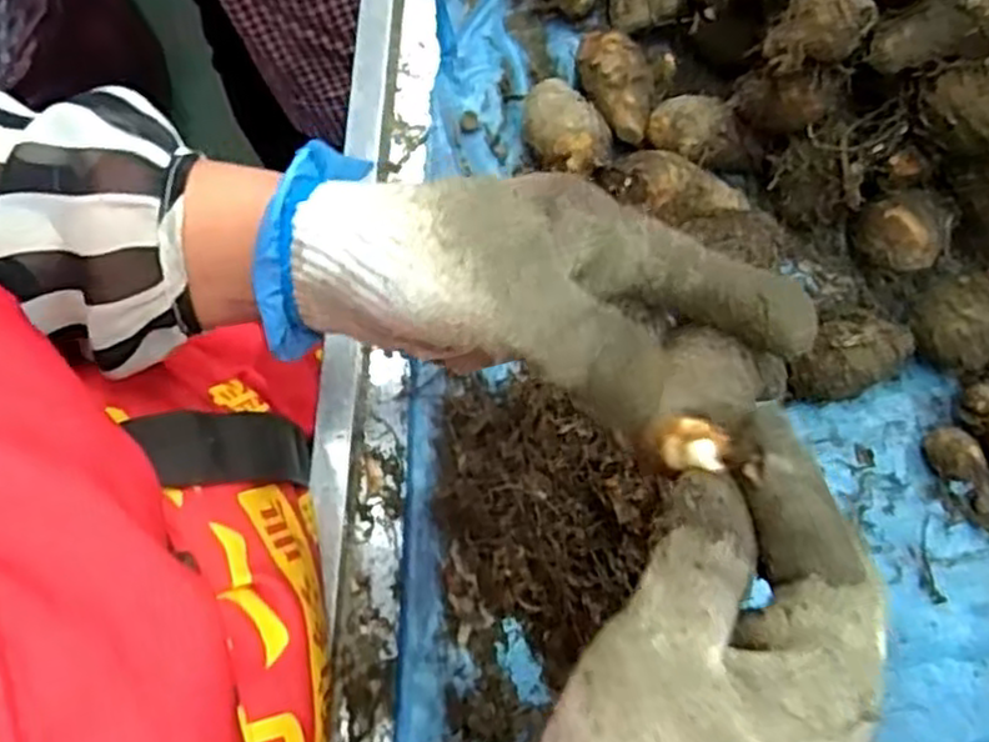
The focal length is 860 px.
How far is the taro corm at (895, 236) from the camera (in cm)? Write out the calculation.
Edges: (851, 228), (949, 228)
Real span ~ 5.3 cm
Apparent span = 949 - 851 = 98 px
Distance = focal length * real span / apparent span = 860 * 5.3 / 98 = 46.5 cm
